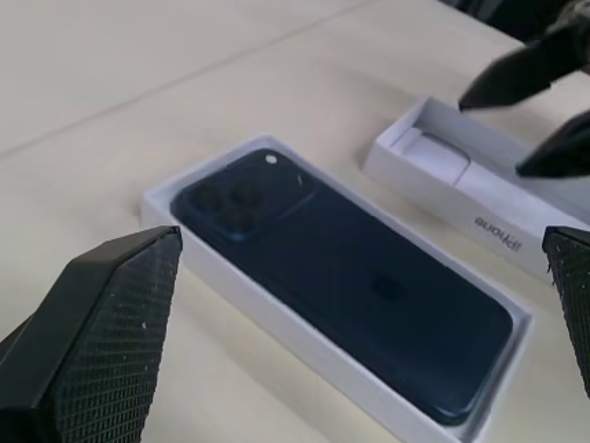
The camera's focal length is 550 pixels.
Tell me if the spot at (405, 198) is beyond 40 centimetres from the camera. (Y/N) N
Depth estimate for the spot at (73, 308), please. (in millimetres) 68 millimetres
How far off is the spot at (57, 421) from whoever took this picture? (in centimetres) 5.9 centimetres
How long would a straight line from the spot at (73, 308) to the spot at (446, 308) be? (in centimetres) 20.0 centimetres
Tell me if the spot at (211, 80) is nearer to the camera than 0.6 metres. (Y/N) Y
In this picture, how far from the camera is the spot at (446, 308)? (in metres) 0.242 metres
